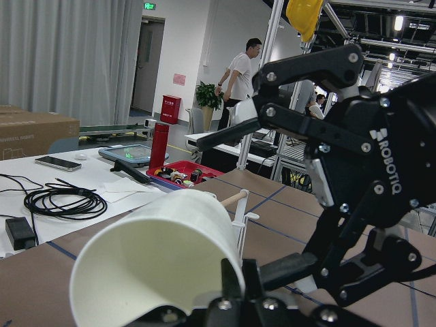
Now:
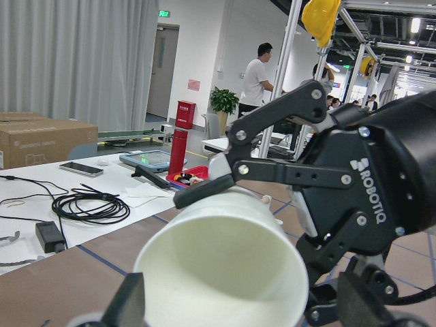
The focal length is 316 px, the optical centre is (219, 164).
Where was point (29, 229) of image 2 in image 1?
[0, 226]
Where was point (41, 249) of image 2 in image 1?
[10, 246]
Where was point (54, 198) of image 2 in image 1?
[27, 193]
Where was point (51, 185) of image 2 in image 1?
[25, 180]
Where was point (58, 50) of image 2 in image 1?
[38, 41]
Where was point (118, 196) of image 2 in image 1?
[95, 191]
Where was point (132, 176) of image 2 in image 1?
[111, 170]
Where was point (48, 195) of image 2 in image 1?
[21, 190]
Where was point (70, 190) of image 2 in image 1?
[44, 185]
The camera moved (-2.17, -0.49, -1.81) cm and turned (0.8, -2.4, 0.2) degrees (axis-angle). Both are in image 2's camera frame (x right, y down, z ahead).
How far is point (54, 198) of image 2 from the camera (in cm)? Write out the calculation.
In image 1: (27, 193)
Lens distortion: small
Corrected for the turn = (27, 193) rotated by (-0.8, 2.4, -0.2) degrees = (45, 197)
Parallax in x = 45 - 54 = -9 px, too small to triangulate
Depth by eye ≈ 104.5 cm
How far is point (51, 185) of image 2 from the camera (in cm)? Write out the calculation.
In image 1: (25, 180)
Lens distortion: small
Corrected for the turn = (25, 180) rotated by (-0.8, 2.4, -0.2) degrees = (43, 185)
Parallax in x = 43 - 51 = -8 px, too small to triangulate
Depth by eye ≈ 113.0 cm
